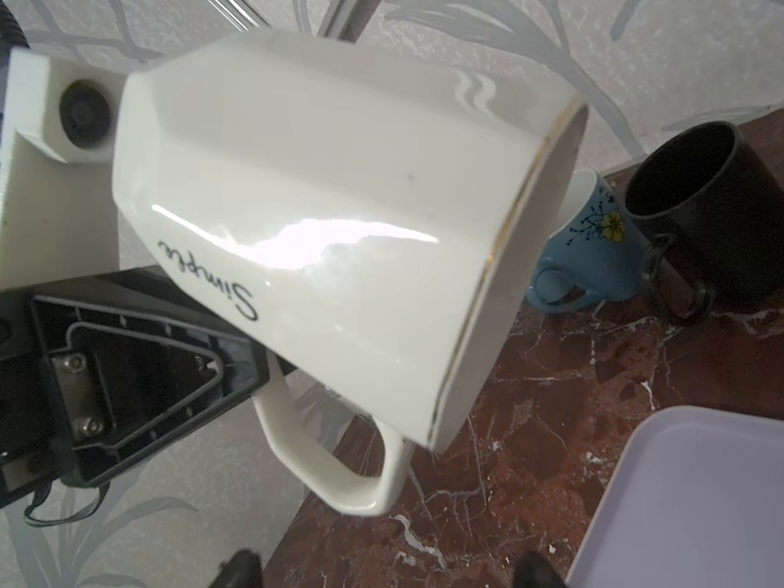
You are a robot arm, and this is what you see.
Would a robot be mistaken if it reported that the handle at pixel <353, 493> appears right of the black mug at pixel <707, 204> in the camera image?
Yes
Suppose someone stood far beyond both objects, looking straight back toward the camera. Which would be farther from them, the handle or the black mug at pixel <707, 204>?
The handle
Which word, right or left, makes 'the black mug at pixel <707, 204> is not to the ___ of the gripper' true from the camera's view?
Left
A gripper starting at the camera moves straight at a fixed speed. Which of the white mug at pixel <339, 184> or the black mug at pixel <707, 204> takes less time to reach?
The white mug
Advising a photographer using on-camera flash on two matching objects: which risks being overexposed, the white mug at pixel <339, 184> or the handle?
The white mug
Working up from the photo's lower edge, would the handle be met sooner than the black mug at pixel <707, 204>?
Yes
